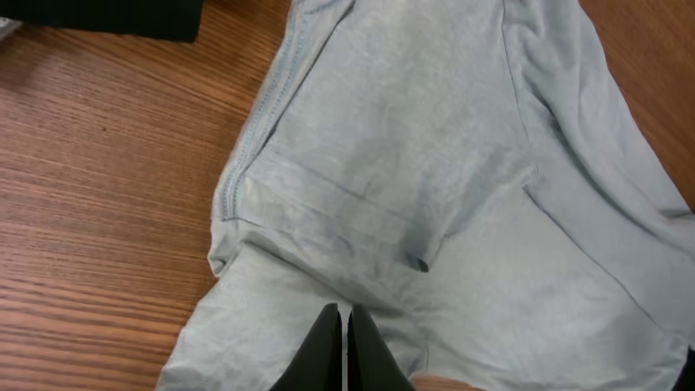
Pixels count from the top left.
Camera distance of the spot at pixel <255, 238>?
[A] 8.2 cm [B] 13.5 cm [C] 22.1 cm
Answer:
C
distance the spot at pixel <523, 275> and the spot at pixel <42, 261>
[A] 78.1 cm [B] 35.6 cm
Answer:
B
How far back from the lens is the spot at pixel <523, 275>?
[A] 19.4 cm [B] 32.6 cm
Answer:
B
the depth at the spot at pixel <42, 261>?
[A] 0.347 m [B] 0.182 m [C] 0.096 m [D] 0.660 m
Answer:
B
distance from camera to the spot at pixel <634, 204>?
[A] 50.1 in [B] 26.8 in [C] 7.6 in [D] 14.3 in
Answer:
D
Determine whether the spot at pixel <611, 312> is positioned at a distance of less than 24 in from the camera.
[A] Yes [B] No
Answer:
A
